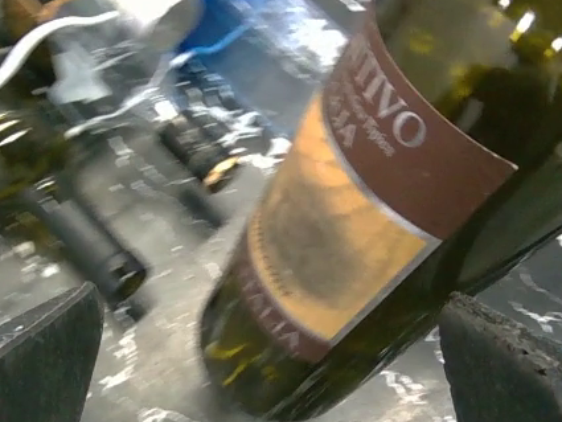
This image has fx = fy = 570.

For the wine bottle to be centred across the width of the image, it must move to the left.
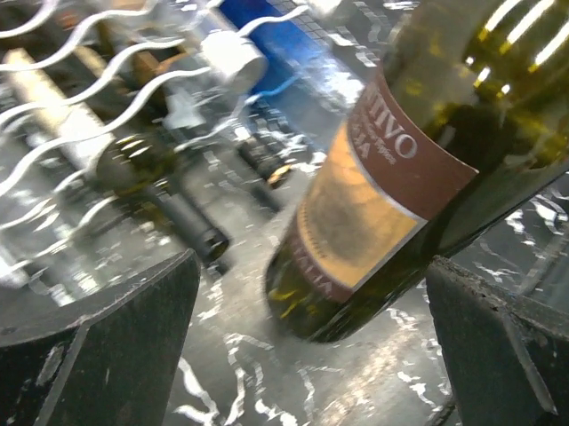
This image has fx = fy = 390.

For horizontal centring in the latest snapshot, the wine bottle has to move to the left.
